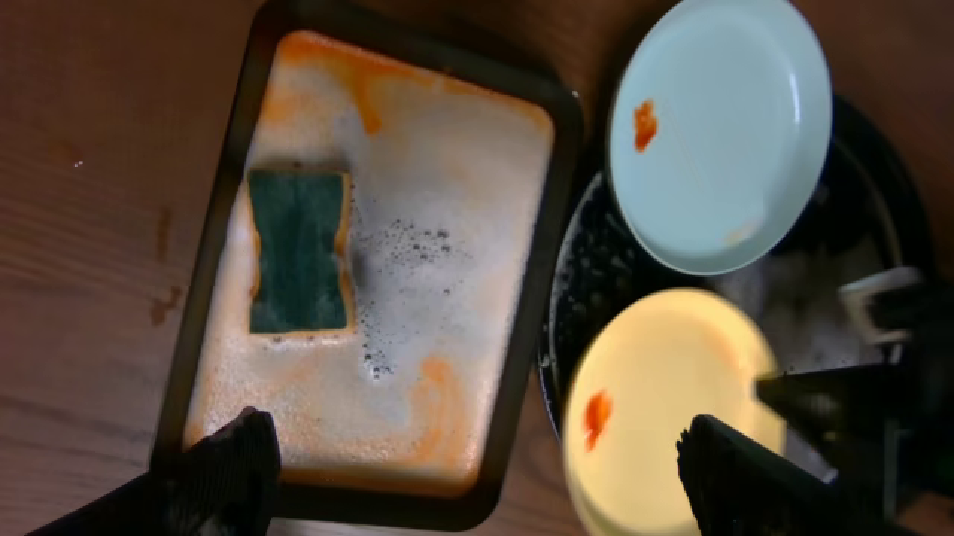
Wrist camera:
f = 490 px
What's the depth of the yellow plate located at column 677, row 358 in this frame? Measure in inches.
Approximately 13.9 inches.
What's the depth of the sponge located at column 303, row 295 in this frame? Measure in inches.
Approximately 10.4 inches.
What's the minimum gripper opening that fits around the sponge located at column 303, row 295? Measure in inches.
Approximately 1.8 inches.
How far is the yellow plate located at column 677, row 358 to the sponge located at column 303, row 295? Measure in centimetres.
Approximately 26.1 centimetres.
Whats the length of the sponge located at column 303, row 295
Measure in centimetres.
Approximately 8.8 centimetres.
